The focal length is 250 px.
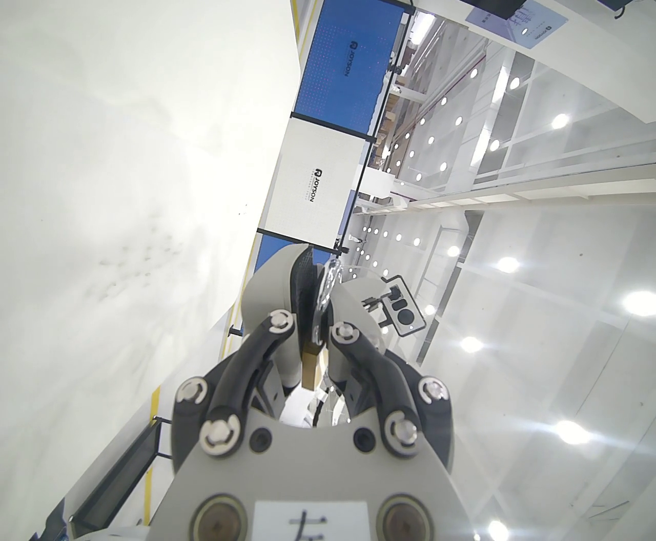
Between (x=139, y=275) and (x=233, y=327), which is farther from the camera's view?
(x=233, y=327)

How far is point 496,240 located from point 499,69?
200.99 inches

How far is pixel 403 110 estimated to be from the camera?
977.9cm

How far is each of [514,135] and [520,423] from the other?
753.3 centimetres

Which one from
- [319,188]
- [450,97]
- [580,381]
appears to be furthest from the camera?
[450,97]

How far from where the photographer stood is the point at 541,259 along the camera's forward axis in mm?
5890

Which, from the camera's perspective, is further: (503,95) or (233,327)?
(503,95)

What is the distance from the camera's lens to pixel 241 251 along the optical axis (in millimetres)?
563

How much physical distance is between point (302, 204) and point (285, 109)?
260.4 cm

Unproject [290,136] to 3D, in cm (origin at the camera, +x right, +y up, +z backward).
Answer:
(-33.3, 158.4, -286.9)

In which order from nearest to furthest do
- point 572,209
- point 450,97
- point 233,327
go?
point 233,327, point 572,209, point 450,97

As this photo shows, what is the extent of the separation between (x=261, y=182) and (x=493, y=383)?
26.944 feet

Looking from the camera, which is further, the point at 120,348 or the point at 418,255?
the point at 418,255

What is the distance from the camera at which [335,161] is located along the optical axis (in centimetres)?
289.9

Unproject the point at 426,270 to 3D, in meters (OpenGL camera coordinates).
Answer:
(3.975, 0.007, -9.053)

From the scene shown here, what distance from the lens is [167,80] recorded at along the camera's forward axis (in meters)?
0.171

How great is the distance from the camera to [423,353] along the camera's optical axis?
8659 mm

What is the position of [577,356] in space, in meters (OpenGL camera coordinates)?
(5.573, -1.852, -4.857)

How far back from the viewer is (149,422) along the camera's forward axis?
186.5 cm

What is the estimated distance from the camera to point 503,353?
6.295 m

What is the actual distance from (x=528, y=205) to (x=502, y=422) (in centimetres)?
576.0

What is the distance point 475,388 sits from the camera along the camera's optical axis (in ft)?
22.152

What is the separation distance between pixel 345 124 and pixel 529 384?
280.09 inches
